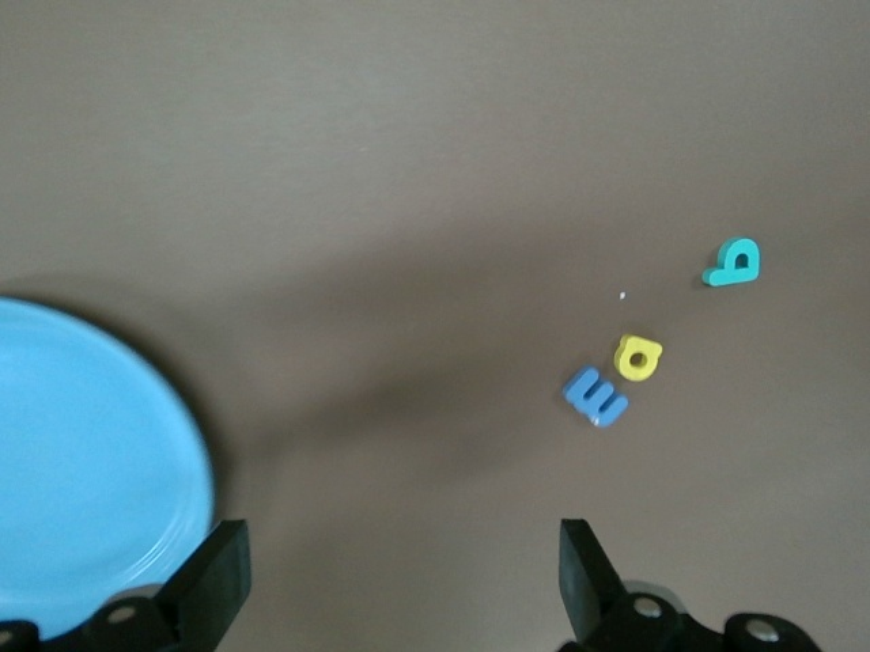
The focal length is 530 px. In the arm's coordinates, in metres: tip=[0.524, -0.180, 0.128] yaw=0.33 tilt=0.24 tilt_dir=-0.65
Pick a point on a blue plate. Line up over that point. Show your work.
Blue plate: pixel (106, 488)
Going straight down, the gripper lands at: (387, 376)
Error right in the image: about -0.152 m
Error up in the image: about -0.049 m
Image right, in the arm's axes = (cos(yaw), sin(yaw)) = (cos(0.33), sin(0.33)) = (0.946, 0.324)
Image up, in the arm's axes = (-sin(yaw), cos(yaw)) = (-0.324, 0.946)
Move = error right * image right + error up * image up = -0.152 * (0.946, 0.324) + (-0.049) * (-0.324, 0.946) = (-0.128, -0.096) m
Target = tip + move = (0.524, -0.180) + (-0.128, -0.096) = (0.396, -0.276) m
Length of the move = sqrt((-0.128)^2 + (-0.096)^2) = 0.160 m
Already lined up (within 0.02 m)? 0.160 >= 0.02, so no
